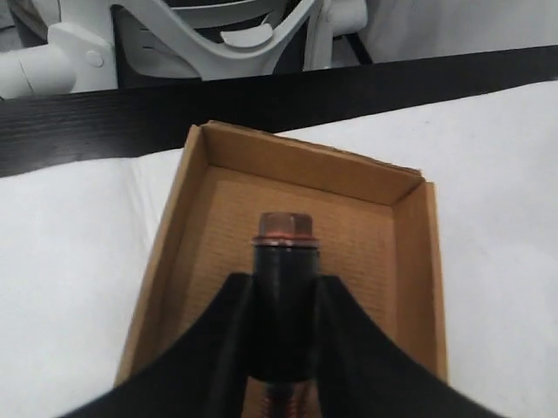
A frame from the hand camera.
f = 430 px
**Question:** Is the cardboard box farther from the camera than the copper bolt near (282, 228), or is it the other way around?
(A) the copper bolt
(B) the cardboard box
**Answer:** B

